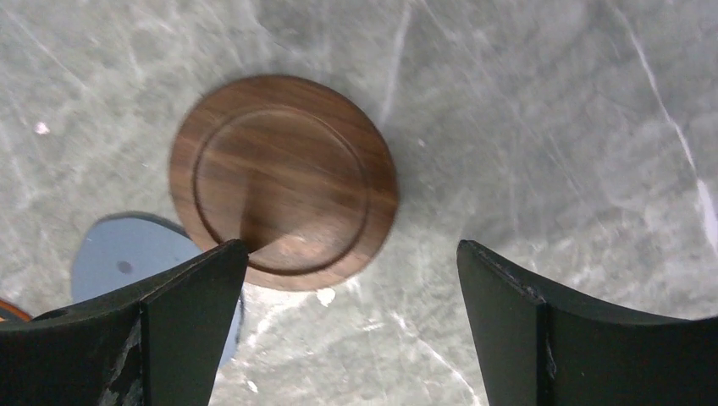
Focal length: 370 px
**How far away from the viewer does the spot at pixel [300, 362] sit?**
Approximately 18.6 cm.

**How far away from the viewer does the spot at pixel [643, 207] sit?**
Approximately 14.2 cm.

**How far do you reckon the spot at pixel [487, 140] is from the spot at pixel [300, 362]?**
Approximately 14.0 cm.

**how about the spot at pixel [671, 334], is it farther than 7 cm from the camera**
Nope.

